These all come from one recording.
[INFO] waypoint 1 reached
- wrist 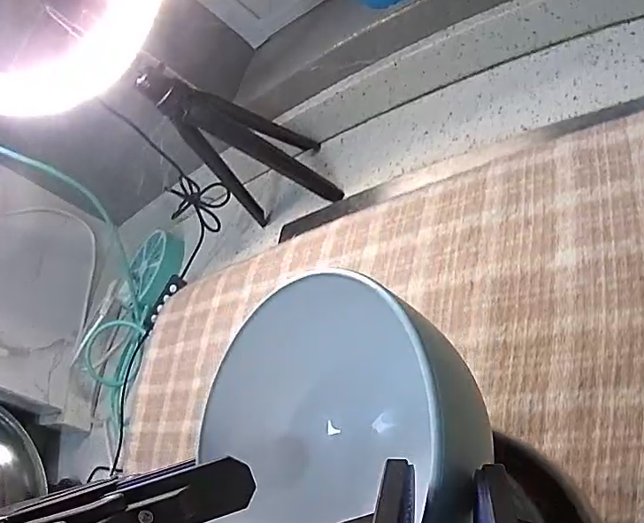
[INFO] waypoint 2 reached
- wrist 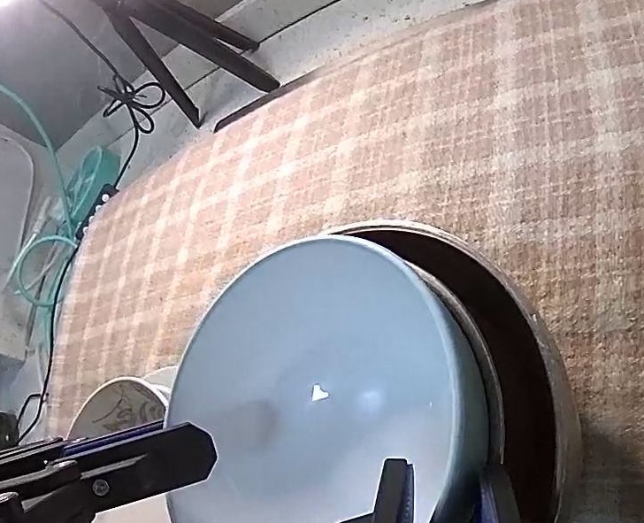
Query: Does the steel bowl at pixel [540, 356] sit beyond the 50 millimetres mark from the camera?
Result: yes
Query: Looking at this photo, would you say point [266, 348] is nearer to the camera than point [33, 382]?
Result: yes
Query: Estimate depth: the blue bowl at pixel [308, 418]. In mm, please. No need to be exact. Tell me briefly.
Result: The blue bowl at pixel [308, 418] appears at a camera distance of 173 millimetres.
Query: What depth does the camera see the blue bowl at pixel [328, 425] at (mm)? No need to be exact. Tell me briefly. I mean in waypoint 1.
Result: From the lens, the blue bowl at pixel [328, 425] is about 174 millimetres away.
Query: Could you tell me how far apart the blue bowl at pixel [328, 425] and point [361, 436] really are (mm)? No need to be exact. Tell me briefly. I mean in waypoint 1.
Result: The distance from the blue bowl at pixel [328, 425] to point [361, 436] is 14 millimetres.
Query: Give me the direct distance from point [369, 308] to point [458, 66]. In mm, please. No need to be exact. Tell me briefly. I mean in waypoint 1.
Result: Point [458, 66] lies at a distance from point [369, 308] of about 364 millimetres.
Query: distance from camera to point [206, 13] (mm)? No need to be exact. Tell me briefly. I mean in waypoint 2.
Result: Looking through the camera, point [206, 13] is about 518 millimetres away.
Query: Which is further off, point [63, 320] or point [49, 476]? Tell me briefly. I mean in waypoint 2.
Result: Of point [63, 320] and point [49, 476], the more remote from the camera is point [63, 320].
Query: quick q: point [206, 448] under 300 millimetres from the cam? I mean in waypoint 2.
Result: yes
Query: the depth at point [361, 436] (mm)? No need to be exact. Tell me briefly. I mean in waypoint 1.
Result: The z-distance from the camera to point [361, 436] is 165 millimetres.
